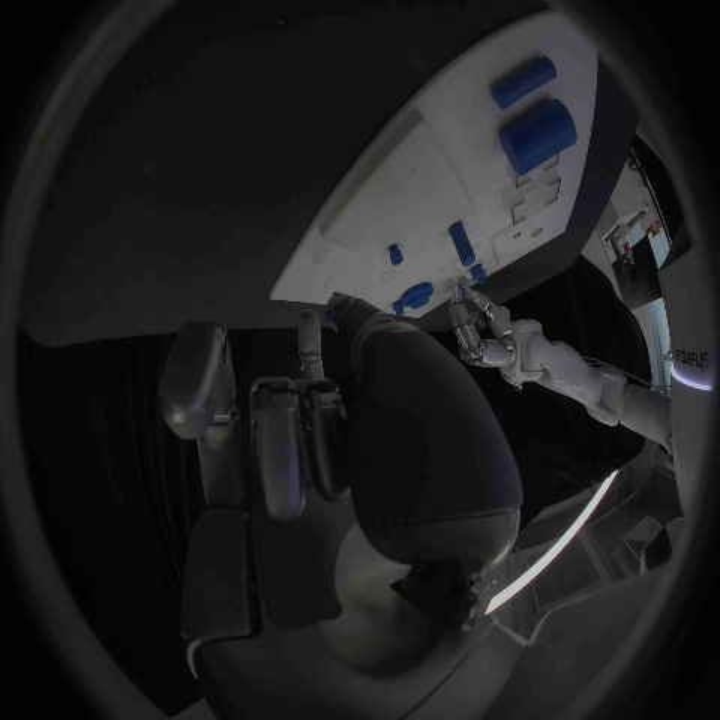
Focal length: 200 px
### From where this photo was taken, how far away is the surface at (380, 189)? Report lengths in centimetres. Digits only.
13

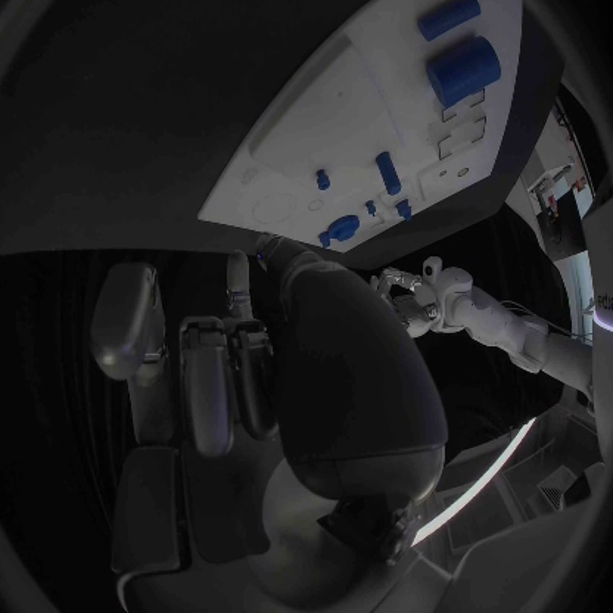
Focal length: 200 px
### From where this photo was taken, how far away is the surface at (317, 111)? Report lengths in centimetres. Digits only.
12

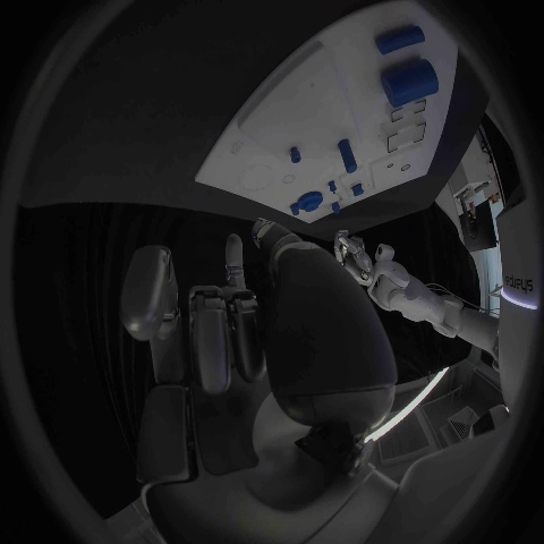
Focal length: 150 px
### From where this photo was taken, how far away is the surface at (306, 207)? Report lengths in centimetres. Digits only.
34

